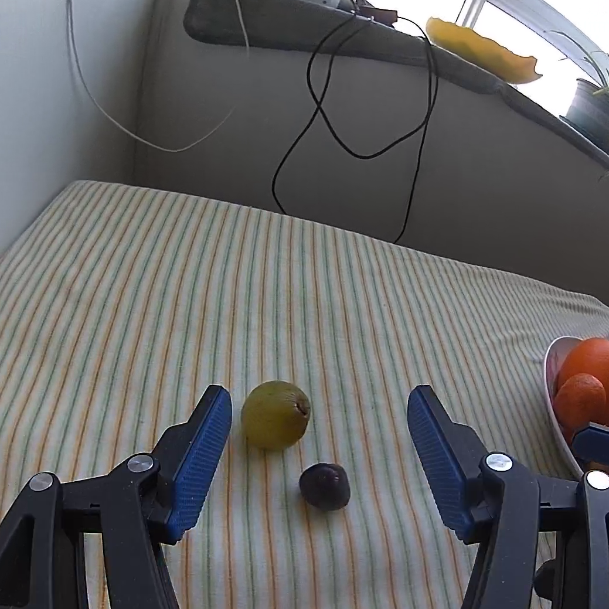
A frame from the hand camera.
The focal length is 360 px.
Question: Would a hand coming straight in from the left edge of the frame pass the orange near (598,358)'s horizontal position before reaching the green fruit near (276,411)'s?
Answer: no

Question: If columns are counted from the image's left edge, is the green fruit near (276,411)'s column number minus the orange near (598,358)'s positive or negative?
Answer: negative

